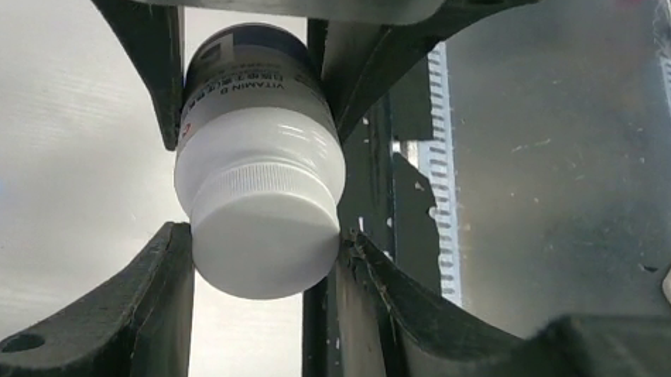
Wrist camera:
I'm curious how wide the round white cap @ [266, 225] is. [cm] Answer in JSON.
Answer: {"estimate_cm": 3.6}
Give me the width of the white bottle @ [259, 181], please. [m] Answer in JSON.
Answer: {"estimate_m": 0.047}
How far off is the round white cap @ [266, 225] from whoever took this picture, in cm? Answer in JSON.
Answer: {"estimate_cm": 13.6}
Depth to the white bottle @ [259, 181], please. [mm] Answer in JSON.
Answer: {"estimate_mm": 133}
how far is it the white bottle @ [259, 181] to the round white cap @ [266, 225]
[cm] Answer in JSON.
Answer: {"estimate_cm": 1.1}
